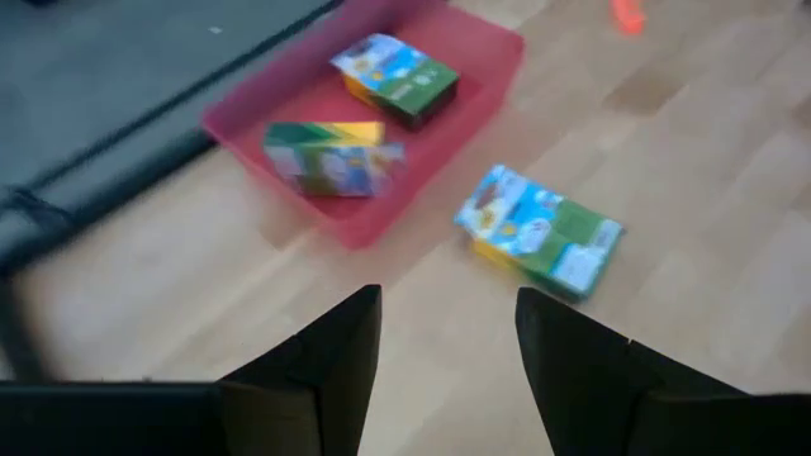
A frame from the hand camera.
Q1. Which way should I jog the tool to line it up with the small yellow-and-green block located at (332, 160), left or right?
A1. left

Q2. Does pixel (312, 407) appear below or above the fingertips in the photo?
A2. below

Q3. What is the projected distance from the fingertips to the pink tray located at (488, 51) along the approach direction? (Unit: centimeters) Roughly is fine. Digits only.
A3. 36

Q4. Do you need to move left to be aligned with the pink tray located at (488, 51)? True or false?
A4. false

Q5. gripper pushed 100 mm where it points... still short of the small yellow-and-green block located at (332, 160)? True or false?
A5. true

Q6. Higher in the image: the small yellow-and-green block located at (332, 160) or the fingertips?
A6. the small yellow-and-green block located at (332, 160)

